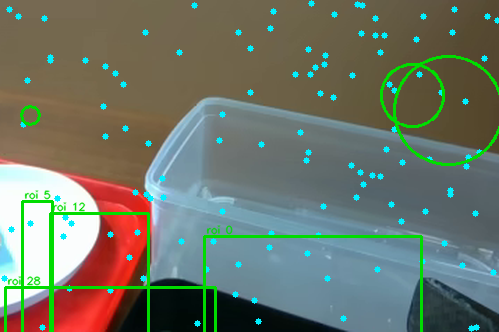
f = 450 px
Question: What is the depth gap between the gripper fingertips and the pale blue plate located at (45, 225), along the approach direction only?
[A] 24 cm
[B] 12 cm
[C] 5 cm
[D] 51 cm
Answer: A

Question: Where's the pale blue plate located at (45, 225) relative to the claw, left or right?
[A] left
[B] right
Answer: A

